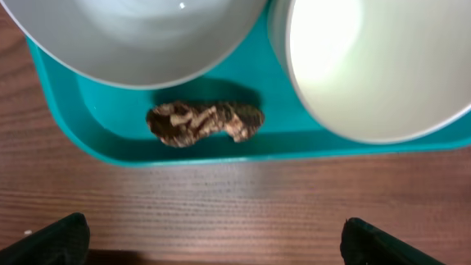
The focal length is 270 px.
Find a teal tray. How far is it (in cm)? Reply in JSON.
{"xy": [99, 110], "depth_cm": 17.9}
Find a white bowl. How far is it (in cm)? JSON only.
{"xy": [139, 36], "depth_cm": 15.2}
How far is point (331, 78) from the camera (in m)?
0.14
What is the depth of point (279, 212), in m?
0.22
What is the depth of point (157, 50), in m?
0.15
